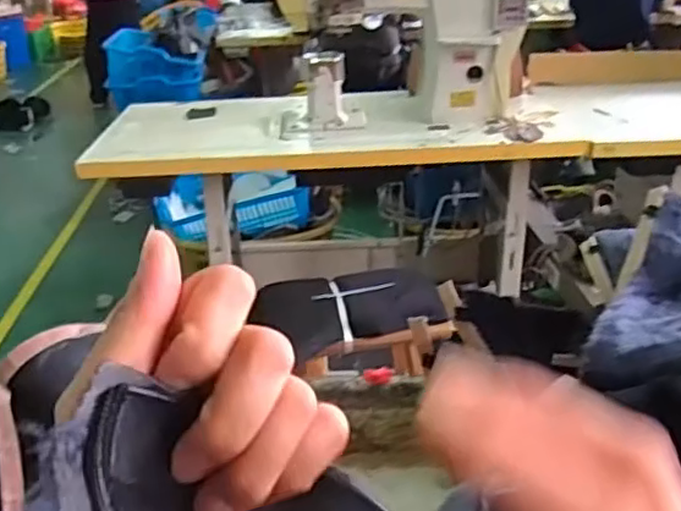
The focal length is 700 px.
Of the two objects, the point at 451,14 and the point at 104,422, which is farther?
the point at 451,14

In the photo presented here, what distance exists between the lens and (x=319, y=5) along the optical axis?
1.50 metres

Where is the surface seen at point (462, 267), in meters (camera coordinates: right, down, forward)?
(0.322, 0.030, 1.862)

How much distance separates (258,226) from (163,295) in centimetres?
192.9

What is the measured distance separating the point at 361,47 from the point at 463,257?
3.225 ft

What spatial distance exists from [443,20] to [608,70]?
1.899 feet

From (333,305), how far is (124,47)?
5.475 ft

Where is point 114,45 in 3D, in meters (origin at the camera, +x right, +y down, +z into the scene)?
(-0.856, -0.793, 2.615)

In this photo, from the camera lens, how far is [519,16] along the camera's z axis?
1487 millimetres

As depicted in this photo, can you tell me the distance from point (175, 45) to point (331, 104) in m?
1.21

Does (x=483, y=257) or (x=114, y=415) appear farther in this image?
(x=483, y=257)

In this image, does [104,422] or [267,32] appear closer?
[104,422]

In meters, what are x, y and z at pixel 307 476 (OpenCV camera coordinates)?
(-0.010, 0.069, 0.223)

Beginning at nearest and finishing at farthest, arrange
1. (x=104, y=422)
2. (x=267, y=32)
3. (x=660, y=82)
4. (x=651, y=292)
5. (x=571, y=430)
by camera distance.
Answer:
(x=571, y=430), (x=104, y=422), (x=651, y=292), (x=660, y=82), (x=267, y=32)

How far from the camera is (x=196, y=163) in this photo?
1.64 meters

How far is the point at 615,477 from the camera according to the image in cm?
15.8

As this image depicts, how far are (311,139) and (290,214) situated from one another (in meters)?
0.51

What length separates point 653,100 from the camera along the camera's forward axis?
1.80 metres

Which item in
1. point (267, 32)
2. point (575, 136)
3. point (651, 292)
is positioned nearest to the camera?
point (651, 292)

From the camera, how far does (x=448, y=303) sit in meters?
0.70

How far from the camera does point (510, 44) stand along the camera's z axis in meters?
1.53

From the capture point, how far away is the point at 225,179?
1.74 meters

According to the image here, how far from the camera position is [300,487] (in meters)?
0.22
